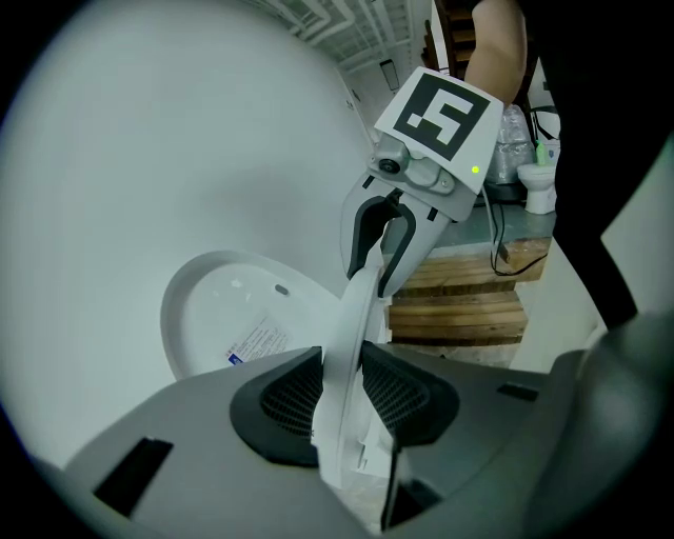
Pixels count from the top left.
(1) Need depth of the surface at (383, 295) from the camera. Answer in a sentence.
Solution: The camera sees the surface at (383, 295) at a depth of 6 in.
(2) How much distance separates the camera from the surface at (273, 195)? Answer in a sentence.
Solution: The surface at (273, 195) is at a depth of 19 in.
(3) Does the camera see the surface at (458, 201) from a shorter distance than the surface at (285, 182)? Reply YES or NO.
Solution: YES
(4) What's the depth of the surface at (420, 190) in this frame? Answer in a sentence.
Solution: Seen from the camera, the surface at (420, 190) lies at a depth of 5 in.
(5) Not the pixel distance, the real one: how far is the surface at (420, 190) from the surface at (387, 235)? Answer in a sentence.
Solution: Measured in 3D, the distance from the surface at (420, 190) to the surface at (387, 235) is 66 in.
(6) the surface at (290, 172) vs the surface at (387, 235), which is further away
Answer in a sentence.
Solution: Of the surface at (290, 172) and the surface at (387, 235), the one sitting further away is the surface at (387, 235).
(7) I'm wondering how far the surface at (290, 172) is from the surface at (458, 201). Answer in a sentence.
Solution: The segment joining the surface at (458, 201) and the surface at (290, 172) has a length of 24 in.
